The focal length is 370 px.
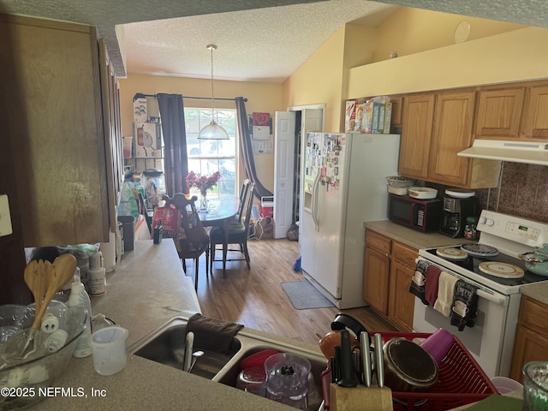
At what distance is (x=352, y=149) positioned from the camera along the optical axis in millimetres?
3299

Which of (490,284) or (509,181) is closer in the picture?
(490,284)

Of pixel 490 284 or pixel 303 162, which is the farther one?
pixel 303 162

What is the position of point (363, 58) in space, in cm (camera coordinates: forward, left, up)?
(405, -99, 162)

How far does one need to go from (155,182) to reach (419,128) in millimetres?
3846

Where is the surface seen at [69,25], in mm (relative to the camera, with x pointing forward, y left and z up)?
(1124, 624, 550)

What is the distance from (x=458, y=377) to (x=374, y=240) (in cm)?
247

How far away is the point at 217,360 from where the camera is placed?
1.38 meters

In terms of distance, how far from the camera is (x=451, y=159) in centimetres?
281

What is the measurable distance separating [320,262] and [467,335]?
168 centimetres

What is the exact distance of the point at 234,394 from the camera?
956 mm

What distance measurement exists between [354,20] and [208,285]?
325cm

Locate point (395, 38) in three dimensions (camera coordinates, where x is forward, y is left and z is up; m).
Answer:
(3.75, -1.24, 1.71)

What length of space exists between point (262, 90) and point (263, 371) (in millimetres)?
5295

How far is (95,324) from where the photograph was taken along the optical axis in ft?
3.97

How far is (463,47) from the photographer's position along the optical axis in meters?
2.65

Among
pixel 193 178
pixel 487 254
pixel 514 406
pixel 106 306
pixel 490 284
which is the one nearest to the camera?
pixel 514 406

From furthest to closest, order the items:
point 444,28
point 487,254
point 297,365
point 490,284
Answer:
1. point 444,28
2. point 487,254
3. point 490,284
4. point 297,365

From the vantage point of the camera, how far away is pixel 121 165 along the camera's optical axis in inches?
93.0

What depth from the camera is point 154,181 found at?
5473 millimetres

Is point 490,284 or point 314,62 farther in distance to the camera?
point 314,62

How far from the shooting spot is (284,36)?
4.17 m

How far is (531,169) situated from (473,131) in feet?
1.48
